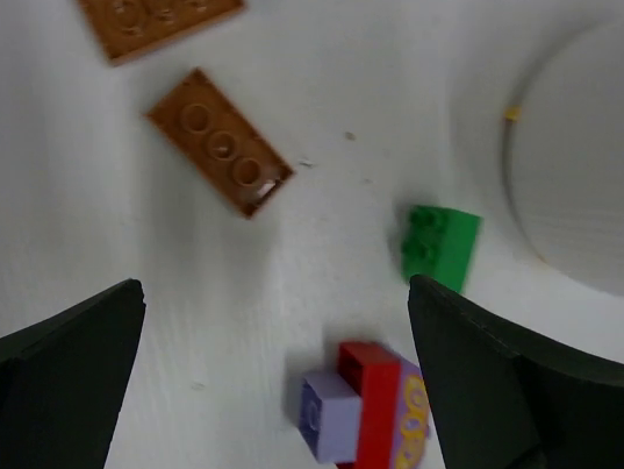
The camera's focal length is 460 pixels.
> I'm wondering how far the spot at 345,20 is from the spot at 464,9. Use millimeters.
69mm
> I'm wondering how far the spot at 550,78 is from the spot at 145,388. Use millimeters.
245mm
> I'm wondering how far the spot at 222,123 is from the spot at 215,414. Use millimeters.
140mm
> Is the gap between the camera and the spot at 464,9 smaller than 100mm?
no
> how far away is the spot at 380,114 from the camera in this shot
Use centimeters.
23.5cm
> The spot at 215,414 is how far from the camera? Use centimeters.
22.5cm
